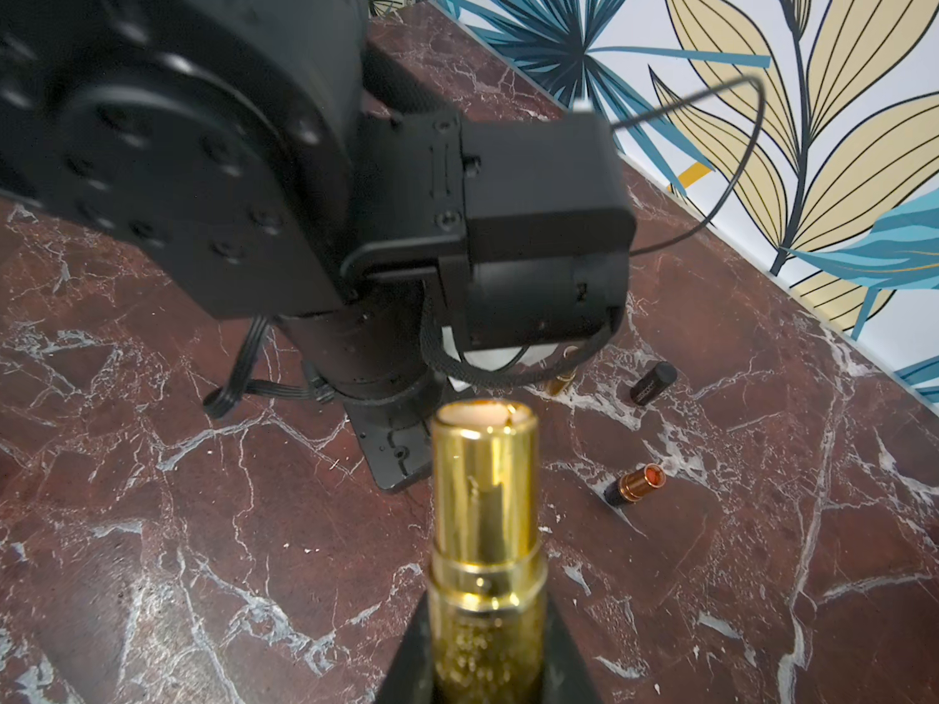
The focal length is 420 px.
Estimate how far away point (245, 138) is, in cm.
7.6
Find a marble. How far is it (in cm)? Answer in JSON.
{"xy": [182, 563], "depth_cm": 28.7}
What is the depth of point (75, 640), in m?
0.261
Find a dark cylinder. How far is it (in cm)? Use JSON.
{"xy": [661, 376], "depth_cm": 35.9}
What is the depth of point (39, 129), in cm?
7.4
